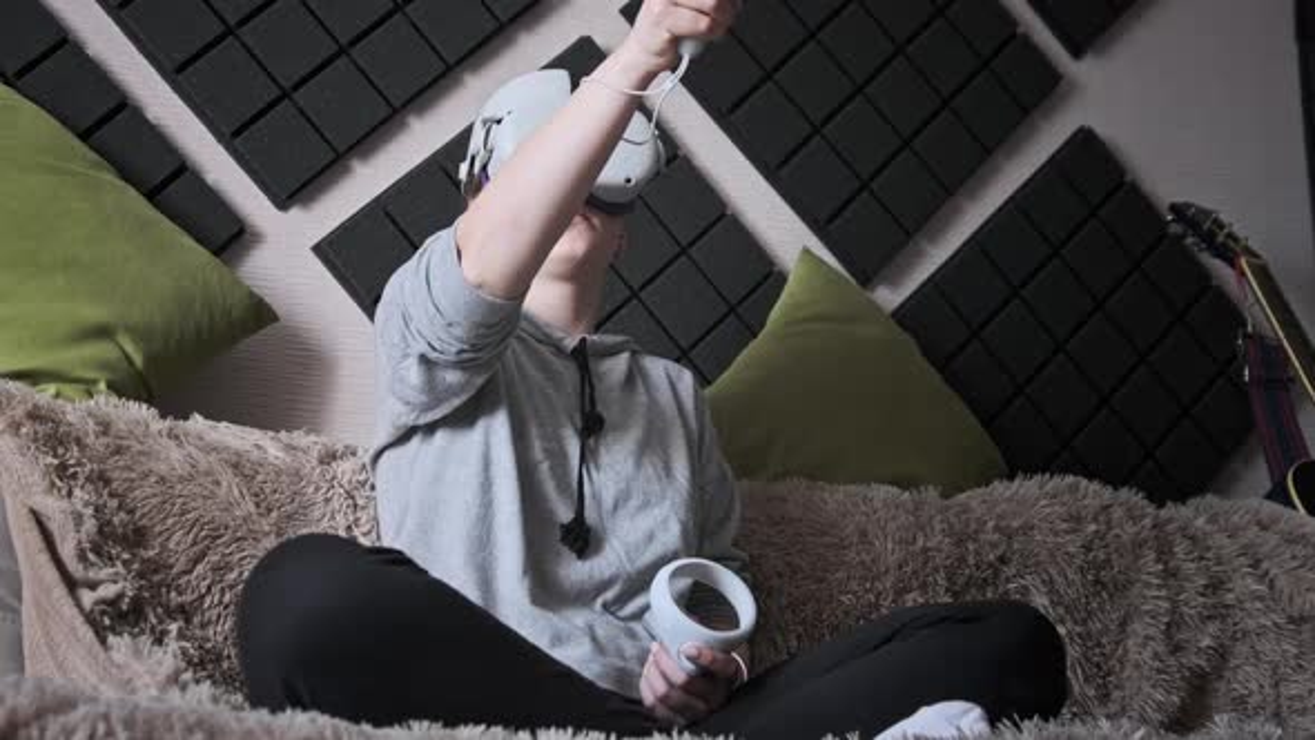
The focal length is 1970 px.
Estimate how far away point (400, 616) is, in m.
1.827
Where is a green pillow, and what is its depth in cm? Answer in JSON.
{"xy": [845, 397], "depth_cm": 287.9}
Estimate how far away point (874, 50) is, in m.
3.193
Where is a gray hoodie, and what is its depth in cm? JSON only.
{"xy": [527, 458], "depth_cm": 218.2}
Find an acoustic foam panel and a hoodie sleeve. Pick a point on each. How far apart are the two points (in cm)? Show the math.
Acoustic foam panel: pixel (645, 288), depth ≈ 295.7 cm
Hoodie sleeve: pixel (716, 522), depth ≈ 235.5 cm
Gap in the image plane ≈ 31.7 cm
Depth gap = 295.7 - 235.5 = 60.2 cm
Total distance = √(gap in the image plane² + depth gap²) = √(31.7² + 60.2²) = 68.0 cm
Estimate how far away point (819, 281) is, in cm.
298.2
